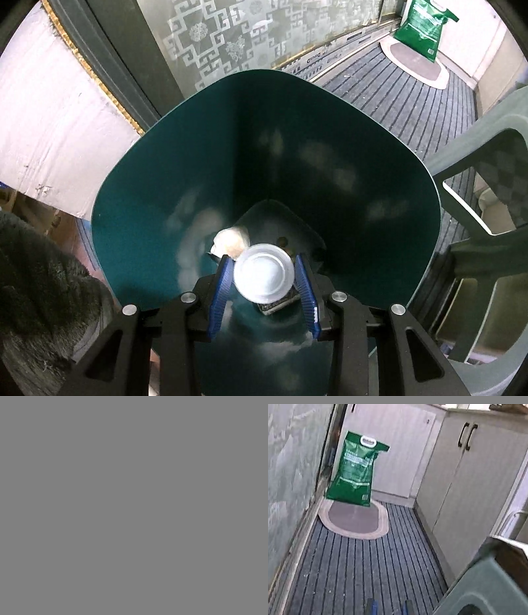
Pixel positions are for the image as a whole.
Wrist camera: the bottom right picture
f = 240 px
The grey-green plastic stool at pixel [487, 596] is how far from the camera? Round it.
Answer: 30 centimeters
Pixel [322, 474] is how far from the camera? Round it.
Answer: 134 centimeters
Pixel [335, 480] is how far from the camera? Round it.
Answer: 135 centimeters
